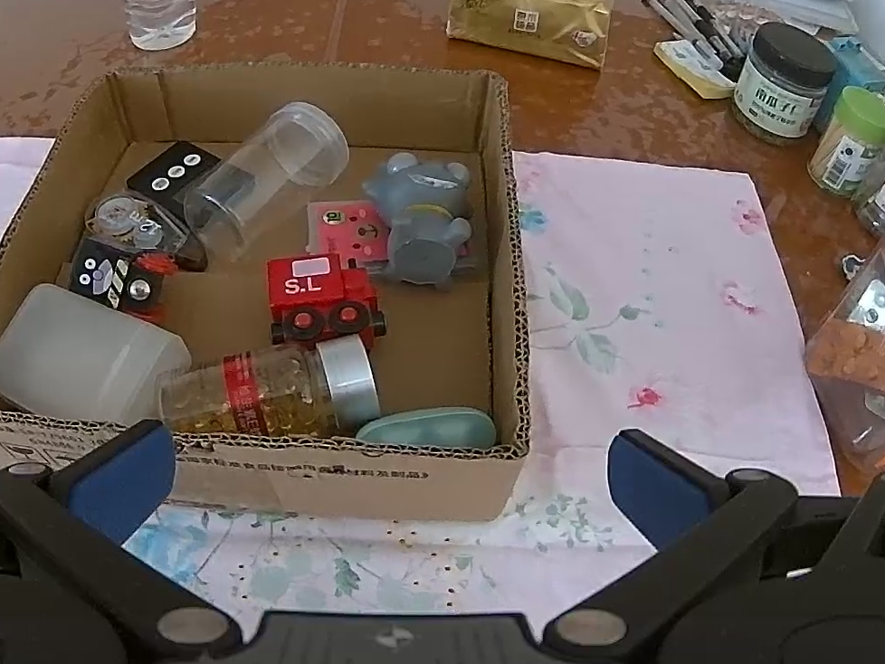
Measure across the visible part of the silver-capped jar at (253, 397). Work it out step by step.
Real size ≈ 9.0 cm
Edges: (160, 410), (374, 382)
Size in the image = √((374 - 160)² + (410 - 382)²) = 216 px
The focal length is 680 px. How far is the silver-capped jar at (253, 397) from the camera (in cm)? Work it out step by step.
Depth = focal length × real size / size in the image = 680 × 9.0 / 216 = 28.3 cm
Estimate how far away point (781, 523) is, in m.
0.075
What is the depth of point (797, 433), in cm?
31.5
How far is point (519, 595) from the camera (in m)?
0.269
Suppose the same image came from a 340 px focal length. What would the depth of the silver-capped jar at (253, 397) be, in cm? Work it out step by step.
Depth = focal length × real size / size in the image = 340 × 9.0 / 216 = 14.2 cm
